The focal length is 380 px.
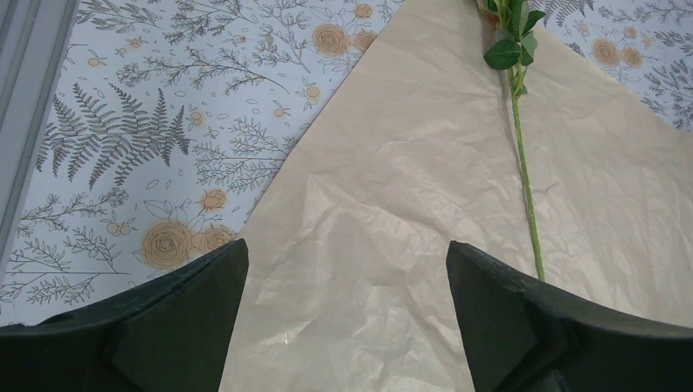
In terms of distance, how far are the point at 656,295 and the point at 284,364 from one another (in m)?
0.41

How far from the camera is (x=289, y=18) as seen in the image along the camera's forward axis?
0.40 meters

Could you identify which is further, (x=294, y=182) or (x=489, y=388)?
(x=294, y=182)

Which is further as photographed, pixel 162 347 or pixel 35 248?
pixel 35 248

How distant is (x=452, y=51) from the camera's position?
0.43 m

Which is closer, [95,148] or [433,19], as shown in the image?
[95,148]

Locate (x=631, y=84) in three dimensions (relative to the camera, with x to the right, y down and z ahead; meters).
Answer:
(0.366, -0.144, 0.474)

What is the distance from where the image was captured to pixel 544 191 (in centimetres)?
41.0

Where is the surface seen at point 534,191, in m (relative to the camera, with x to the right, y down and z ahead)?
(0.207, -0.005, 0.408)

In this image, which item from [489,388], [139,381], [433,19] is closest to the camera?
[139,381]

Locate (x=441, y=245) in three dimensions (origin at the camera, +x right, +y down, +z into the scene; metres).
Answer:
(0.095, 0.050, 0.372)

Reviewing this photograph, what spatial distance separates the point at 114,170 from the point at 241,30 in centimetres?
18.7

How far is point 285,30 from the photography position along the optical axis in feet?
1.31

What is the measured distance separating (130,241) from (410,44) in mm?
347

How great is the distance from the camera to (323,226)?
1.170 feet

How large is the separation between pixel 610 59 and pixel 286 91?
41.7 cm

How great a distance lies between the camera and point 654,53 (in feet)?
1.62

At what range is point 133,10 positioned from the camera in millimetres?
374

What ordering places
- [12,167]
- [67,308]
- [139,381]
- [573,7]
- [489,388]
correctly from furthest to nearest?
[573,7] → [12,167] → [67,308] → [489,388] → [139,381]

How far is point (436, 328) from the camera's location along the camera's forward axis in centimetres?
34.2

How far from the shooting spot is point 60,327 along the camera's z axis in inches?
2.51

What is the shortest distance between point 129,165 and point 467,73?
14.29 inches
